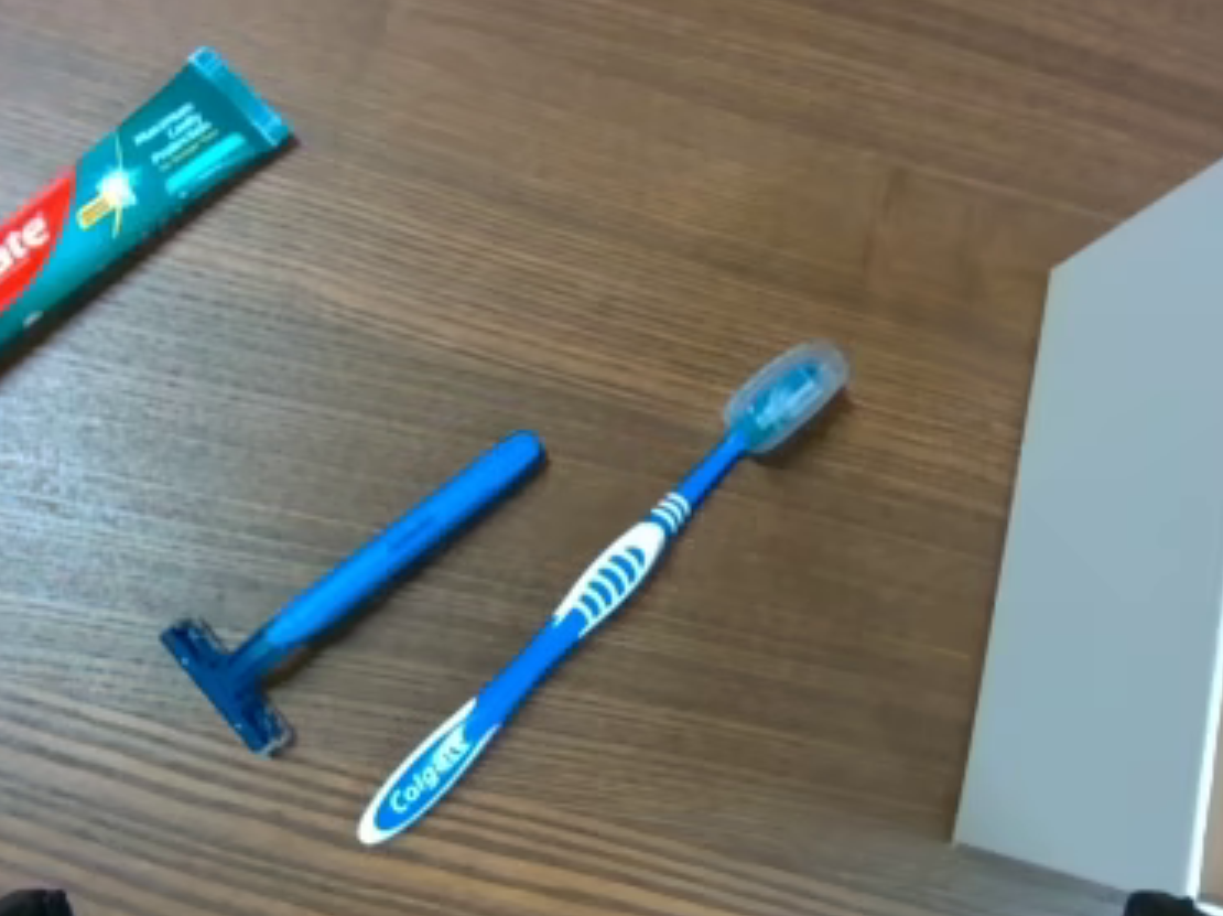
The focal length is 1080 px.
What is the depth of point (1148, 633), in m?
0.247
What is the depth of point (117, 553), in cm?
28.8
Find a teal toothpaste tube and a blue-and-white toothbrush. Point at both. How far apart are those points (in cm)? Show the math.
Teal toothpaste tube: at (206, 130), depth ≈ 29.6 cm
Blue-and-white toothbrush: at (791, 385), depth ≈ 30.3 cm
Gap across the image ≈ 17.7 cm
Depth gap = 30.3 − 29.6 = 0.7 cm
Distance = √(gap across the image² + depth gap²) = √(17.7² + 0.7²) = 17.7 cm
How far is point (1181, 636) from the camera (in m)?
0.236
